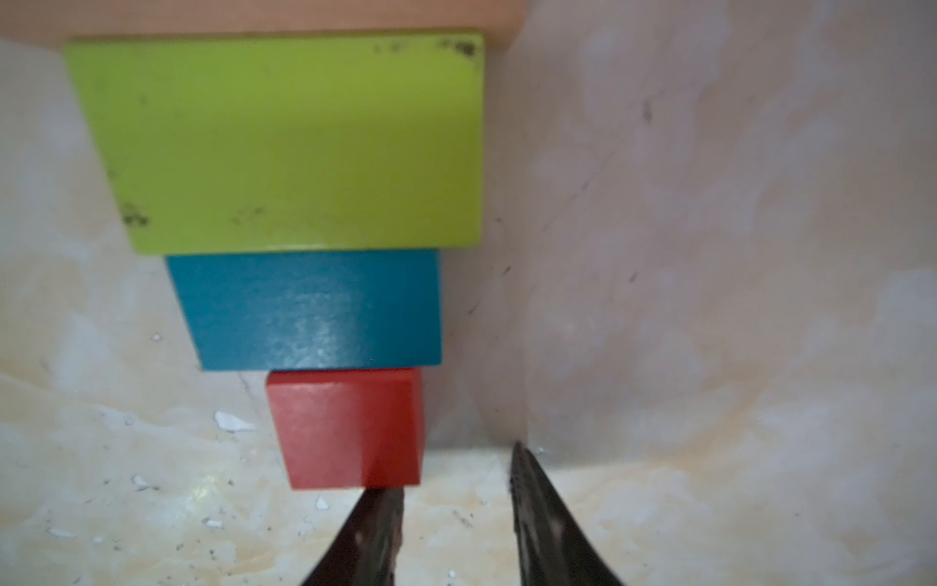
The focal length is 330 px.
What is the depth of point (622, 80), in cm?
6.1
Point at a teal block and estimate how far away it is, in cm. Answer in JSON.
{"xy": [310, 310], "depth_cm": 6.2}
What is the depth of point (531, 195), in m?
0.068
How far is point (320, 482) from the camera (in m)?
0.075
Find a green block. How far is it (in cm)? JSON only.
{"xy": [284, 141], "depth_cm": 5.1}
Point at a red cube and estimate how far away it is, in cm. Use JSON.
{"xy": [351, 429], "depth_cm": 7.0}
